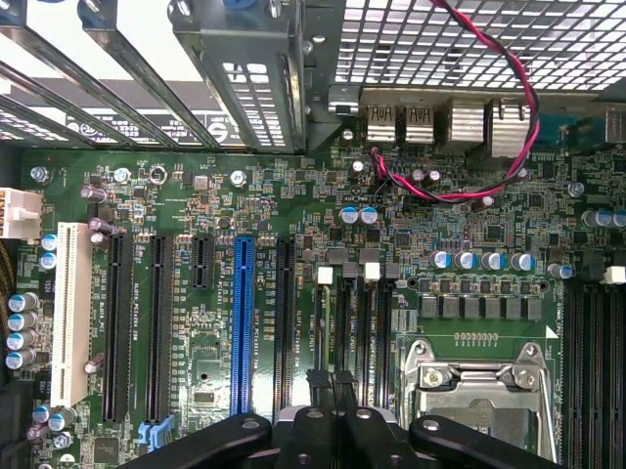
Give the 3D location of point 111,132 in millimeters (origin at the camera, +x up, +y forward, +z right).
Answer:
(47, 169, -88)

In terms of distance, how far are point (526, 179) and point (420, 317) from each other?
8.9 cm

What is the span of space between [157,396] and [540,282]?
7.82 inches

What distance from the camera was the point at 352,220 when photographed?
7.30 inches

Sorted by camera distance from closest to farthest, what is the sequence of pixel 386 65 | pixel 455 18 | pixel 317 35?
pixel 455 18 → pixel 317 35 → pixel 386 65

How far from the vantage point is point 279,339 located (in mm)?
190

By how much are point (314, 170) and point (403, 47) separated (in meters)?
0.08

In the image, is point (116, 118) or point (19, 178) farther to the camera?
point (19, 178)

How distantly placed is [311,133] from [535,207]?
12.0 centimetres

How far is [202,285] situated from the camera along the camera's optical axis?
18.5 centimetres

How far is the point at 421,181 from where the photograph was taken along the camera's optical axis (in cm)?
18.6

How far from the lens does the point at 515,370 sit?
188 millimetres

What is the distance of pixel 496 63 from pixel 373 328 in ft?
0.41

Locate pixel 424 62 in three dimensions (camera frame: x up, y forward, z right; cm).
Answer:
(6.4, 13.8, 4.1)

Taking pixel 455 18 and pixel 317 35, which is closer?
pixel 455 18

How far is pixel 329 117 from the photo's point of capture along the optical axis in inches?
7.28

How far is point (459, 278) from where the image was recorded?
0.19 metres

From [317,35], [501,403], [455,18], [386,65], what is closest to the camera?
[455,18]

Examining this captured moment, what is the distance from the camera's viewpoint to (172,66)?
0.10 m

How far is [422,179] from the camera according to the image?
0.604 feet

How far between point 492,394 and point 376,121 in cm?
14.2

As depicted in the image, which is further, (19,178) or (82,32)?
(19,178)

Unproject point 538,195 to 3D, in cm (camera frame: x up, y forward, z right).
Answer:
(2.2, 19.5, 11.5)
